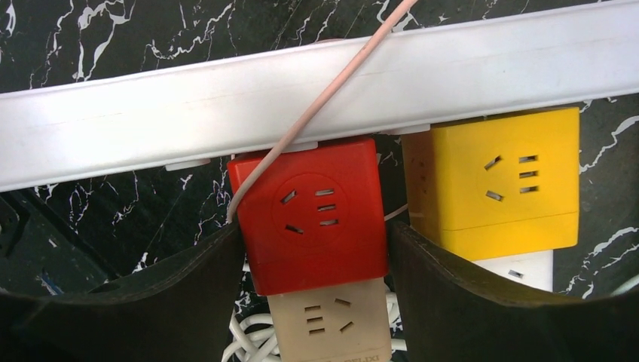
> Estimate the left/right move needed to align the gripper with the long white bar near (548, 58).
Right: 7.8 cm
> Can you see if the yellow socket cube is left of the fingertips? Return a boolean.
False
> Is the long white bar near (548, 58) still farther away than 4 cm along the line the tool tip is pointing? Return a boolean.
False
